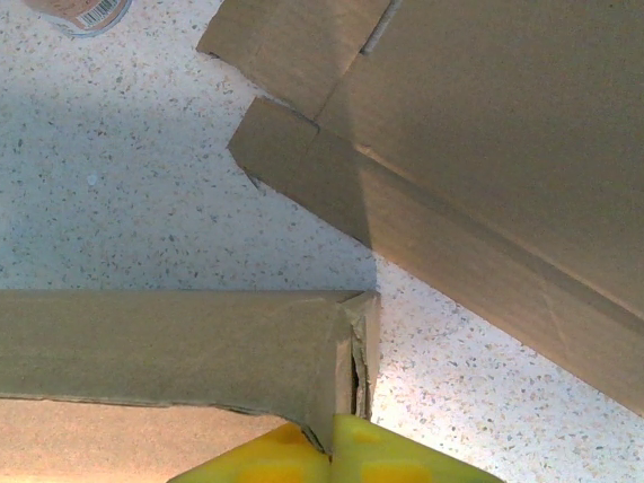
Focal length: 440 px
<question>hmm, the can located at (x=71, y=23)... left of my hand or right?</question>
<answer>left</answer>
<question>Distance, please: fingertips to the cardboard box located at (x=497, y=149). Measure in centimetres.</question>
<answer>22.1 cm</answer>
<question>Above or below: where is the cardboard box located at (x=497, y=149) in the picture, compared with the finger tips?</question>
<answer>above</answer>
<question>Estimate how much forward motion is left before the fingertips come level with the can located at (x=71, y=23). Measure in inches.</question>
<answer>10.4 in</answer>
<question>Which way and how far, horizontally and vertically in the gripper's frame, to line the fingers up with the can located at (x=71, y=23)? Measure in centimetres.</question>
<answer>17.1 cm left, then 9.4 cm up</answer>
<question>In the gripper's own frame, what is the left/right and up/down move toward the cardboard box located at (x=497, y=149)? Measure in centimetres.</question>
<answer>9.9 cm right, then 2.4 cm up</answer>
